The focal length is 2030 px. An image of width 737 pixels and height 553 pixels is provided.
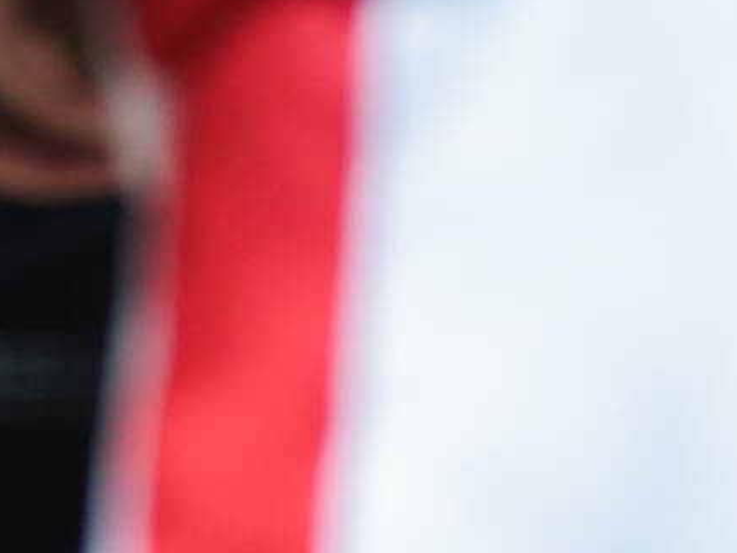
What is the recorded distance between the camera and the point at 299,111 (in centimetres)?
50

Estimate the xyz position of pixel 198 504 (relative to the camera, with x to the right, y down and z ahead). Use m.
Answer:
(-0.04, 0.05, 0.48)

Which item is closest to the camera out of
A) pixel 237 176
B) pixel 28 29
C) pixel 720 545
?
pixel 720 545

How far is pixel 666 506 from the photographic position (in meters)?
0.43

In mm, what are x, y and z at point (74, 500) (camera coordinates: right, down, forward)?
(-865, 661, 5921)

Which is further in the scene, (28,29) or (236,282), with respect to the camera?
(28,29)

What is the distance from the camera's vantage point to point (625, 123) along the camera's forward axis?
1.52ft

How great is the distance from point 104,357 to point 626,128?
5.34 metres

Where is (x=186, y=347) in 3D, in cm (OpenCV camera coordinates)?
(-5, 2, 51)

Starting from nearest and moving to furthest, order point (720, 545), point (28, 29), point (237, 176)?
point (720, 545), point (237, 176), point (28, 29)

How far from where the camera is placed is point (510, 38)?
48 centimetres

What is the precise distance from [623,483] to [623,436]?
1cm

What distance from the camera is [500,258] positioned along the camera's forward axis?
46cm

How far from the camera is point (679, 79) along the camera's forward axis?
461 millimetres

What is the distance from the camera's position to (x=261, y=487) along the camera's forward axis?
47 cm

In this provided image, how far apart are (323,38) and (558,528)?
14 centimetres

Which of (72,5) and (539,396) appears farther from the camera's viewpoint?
(72,5)

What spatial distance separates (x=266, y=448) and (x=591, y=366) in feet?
0.26

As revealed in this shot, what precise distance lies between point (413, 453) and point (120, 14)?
194mm

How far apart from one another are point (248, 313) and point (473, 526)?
0.09 meters

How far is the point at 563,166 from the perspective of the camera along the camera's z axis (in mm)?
462

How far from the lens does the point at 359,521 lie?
17.6 inches
